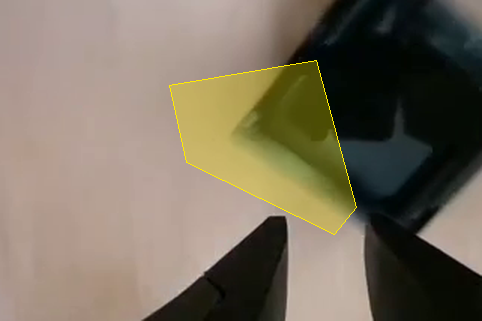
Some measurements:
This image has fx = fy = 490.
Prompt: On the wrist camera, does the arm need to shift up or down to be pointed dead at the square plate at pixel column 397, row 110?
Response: Up.

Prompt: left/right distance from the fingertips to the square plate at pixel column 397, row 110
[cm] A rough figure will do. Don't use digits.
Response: Three centimetres to the right.

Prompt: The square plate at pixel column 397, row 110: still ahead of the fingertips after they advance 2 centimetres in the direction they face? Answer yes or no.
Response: Yes.

